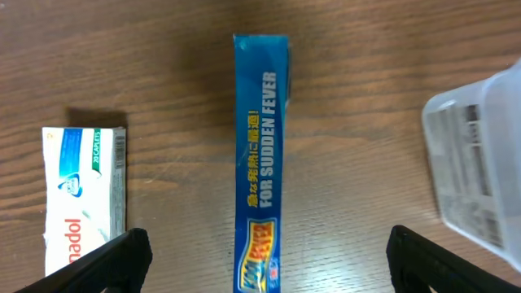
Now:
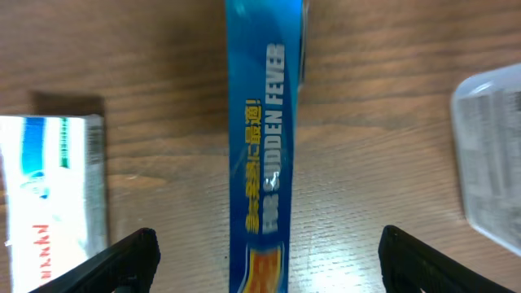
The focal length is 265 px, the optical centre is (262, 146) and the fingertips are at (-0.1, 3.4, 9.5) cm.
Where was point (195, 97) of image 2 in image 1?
[204, 112]
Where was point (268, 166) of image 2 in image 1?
[264, 158]
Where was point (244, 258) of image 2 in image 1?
[246, 229]
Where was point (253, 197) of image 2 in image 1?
[253, 181]
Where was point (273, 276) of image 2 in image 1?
[268, 243]
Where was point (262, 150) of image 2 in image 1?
[260, 147]
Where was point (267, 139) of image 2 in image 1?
[263, 138]
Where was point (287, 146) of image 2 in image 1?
[278, 144]
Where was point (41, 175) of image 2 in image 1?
[76, 176]
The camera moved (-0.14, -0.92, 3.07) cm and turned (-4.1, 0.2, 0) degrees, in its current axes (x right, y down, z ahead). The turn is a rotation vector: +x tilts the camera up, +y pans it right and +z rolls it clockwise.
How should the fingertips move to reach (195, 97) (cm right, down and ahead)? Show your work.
Same point in image 1: (204, 112)
Lens distortion: small
Corrected for the turn = (204, 112) rotated by (4.1, -0.2, 0) degrees = (202, 92)
Parallax in x = 202 − 195 = 7 px, too small to triangulate
Depth ≈ 18.4 cm
Right of the camera = (x − centre x) × depth / focal length = (195 − 262) × 18.4 / 265 = -4.7 cm
Down from the camera = (y − centre y) × depth / focal length = (97 − 146) × 18.4 / 265 = -3.4 cm
Offset = (right, down, depth) − fingertips = (-4.7, -3.4, 18.4) − (-0.1, 3.4, 9.5) = (-4.6, -6.8, 8.9) cm
If I closed now, would that point be between the fingertips? no
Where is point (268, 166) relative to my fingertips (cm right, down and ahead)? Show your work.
Same point in image 1: (264, 158)
Lens distortion: small
Corrected for the turn = (264, 158) rotated by (4.1, -0.2, 0) degrees = (263, 139)
Parallax in y = 139 − 166 = -27 px
Pixels from centre = 139 − 146 = -7 px
Depth = (focal length × move down − pixels from centre × move ahead) / parallax = (265 × (-0.92) − (-7) × 3.07) / (-27) = (-243.8 − (-21.49)) / (-27) = -222.31 / (-27) = 8.2 cm
Right of the camera = (x − centre x) × depth / focal length = (268 − 262) × 8.2 / 265 = 0.2 cm
Down from the camera = (y − centre y) × depth / focal length = (166 − 146) × 8.2 / 265 = 0.6 cm
Offset = (right, down, depth) − fingertips = (0.2, 0.6, 8.2) − (-0.1, 3.4, 9.5) = (0.3, -2.8, -1.3) cm
If I closed now, would that point be between the fingertips? no
